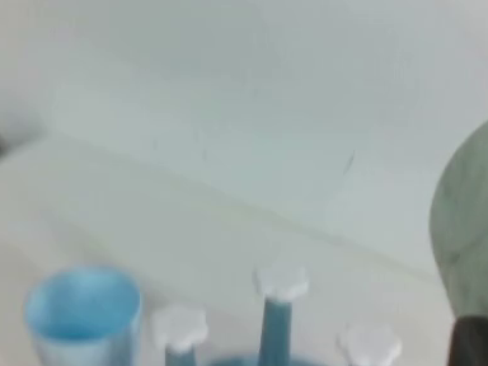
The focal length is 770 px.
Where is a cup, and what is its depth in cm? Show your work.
Pixel: (81, 311)
Edge pixels: (33, 339), (137, 339)
Span in pixels = 137 - 33 = 104 px
True span ≈ 6.6 cm
Depth = focal length * true span / span in pixels = 770 * 6.6 / 104 = 48.9 cm
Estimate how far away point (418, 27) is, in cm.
54.7
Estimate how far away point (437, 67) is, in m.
0.56
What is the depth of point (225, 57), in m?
0.65
